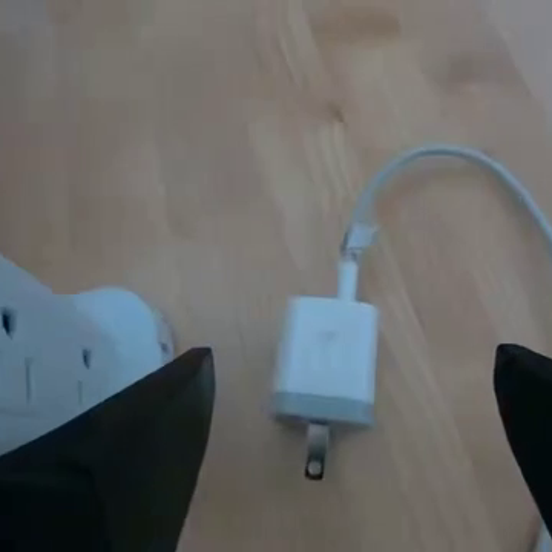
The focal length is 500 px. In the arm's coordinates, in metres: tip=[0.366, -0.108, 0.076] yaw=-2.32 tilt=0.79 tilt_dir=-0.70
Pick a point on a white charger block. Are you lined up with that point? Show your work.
White charger block: pixel (325, 359)
Going straight down, the gripper lands at: (344, 402)
Offset right in the image ≈ -0.005 m
Offset up in the image ≈ 0.013 m
Image right, in the arm's axes = (cos(yaw), sin(yaw)) = (cos(-2.32), sin(-2.32)) = (-0.681, -0.732)
Image up, in the arm's axes = (-sin(yaw), cos(yaw)) = (0.732, -0.681)
Move = offset right × image right + offset up × image up = -0.005 × (-0.681, -0.732) + 0.013 × (0.732, -0.681) = (0.013, -0.005) m
New position = tip + move = (0.366, -0.108) + (0.013, -0.005) = (0.379, -0.113) m
Length of the move = √(0.013² + (-0.005)²) = 0.014 m
Lined up (within 0.02 m)? 0.014 < 0.02, so yes
